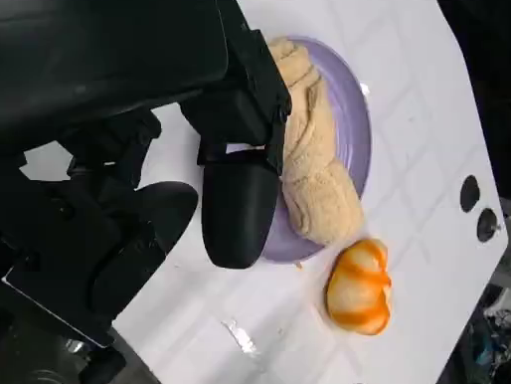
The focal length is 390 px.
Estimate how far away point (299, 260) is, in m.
0.361
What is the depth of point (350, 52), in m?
0.406
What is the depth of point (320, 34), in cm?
37.9
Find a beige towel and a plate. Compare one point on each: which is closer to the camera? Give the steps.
Beige towel: pixel (320, 195), depth ≈ 32.9 cm
Plate: pixel (284, 246), depth ≈ 36.5 cm
Comparison: 32.9 < 36.5
Closer: beige towel
